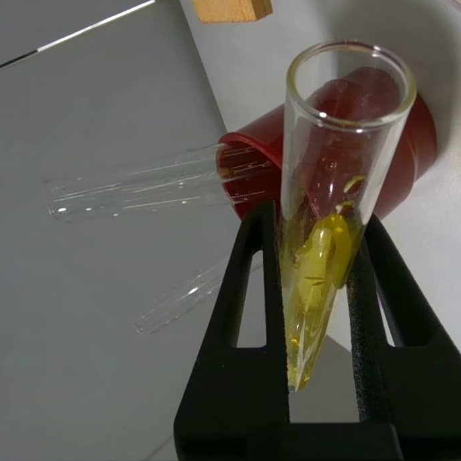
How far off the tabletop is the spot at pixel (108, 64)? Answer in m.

0.074 m

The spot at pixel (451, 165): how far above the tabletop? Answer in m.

0.000 m

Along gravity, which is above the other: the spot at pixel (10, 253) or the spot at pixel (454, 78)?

the spot at pixel (10, 253)

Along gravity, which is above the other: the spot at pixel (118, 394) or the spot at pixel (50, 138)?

the spot at pixel (118, 394)

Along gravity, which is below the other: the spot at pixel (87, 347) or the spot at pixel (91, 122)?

the spot at pixel (91, 122)

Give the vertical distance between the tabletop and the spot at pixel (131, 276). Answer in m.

0.147 m

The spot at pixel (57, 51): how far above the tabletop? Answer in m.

0.103 m

